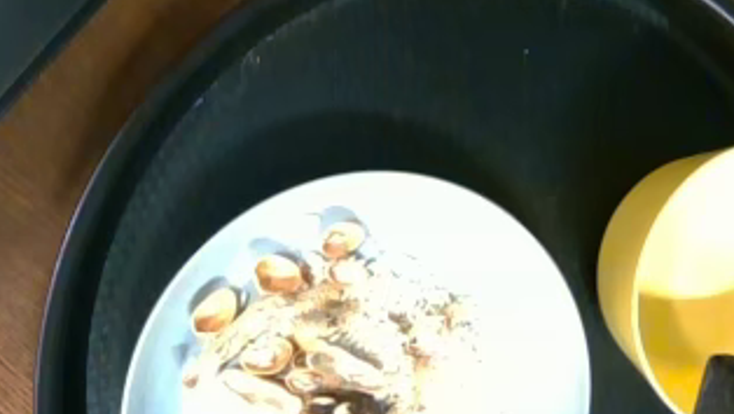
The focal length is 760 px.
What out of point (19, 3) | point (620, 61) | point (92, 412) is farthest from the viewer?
point (620, 61)

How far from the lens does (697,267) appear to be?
1.161 feet

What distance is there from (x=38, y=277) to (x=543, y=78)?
0.711 ft

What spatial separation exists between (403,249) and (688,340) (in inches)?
5.72

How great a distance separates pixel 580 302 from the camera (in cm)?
34.5

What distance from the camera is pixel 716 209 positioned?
34.6 centimetres

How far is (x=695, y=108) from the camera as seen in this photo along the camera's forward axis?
344 millimetres

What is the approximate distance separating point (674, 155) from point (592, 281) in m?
0.068

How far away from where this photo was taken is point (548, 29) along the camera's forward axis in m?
0.319

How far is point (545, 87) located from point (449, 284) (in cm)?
9.2

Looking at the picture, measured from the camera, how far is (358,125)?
304mm

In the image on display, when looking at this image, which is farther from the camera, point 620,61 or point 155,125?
point 620,61

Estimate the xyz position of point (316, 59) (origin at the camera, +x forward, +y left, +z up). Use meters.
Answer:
(0.294, 0.020, 0.058)

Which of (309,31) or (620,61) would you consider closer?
(309,31)

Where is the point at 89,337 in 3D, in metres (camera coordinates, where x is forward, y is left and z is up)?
(0.285, 0.104, -0.049)

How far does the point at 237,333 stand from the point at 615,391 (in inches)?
6.91

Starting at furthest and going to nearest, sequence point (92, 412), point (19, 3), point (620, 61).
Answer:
point (620, 61)
point (92, 412)
point (19, 3)

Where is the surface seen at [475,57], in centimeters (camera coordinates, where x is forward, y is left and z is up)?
(31.2, -4.5, 6.2)

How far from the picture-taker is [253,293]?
297 mm

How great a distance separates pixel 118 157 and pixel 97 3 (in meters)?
0.056

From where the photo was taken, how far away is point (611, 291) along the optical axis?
13.02 inches

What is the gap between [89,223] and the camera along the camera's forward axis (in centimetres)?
27.2
